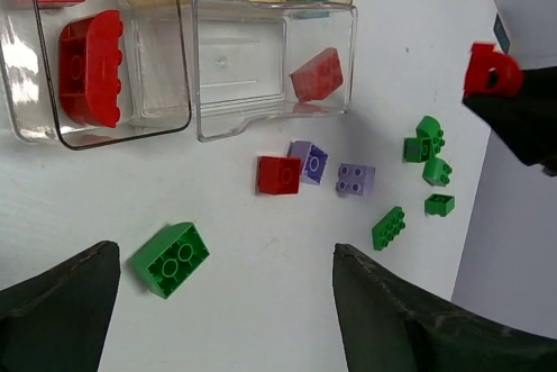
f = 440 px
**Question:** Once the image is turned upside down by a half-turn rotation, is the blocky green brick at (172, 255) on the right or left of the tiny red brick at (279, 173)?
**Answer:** right

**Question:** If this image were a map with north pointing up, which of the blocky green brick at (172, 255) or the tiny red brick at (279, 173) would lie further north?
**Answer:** the tiny red brick

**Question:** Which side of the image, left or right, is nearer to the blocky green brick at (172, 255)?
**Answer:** left

